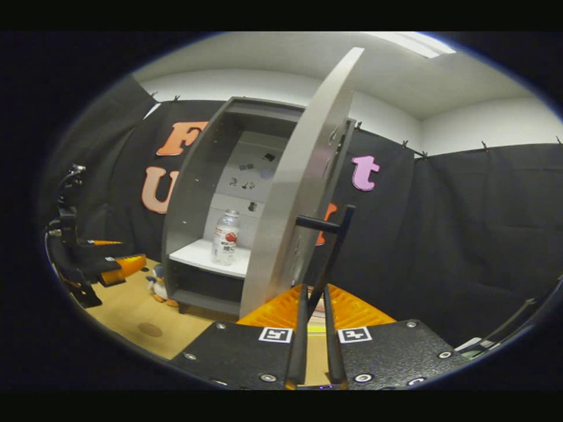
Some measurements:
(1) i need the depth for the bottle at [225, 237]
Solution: About 52.4 centimetres
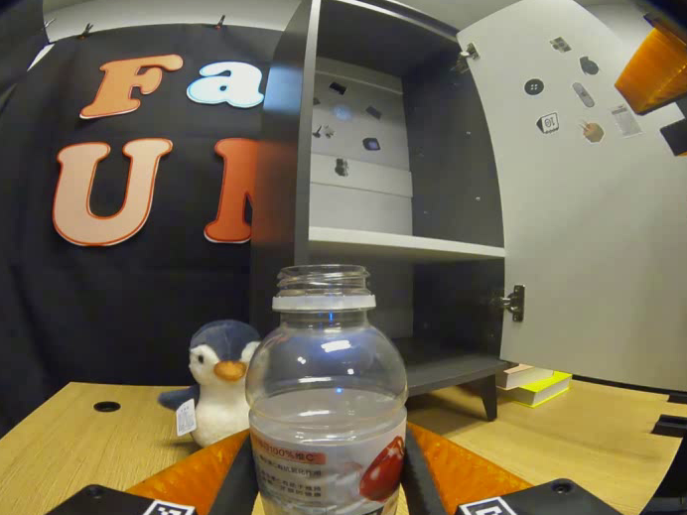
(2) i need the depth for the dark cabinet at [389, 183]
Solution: About 68.8 centimetres
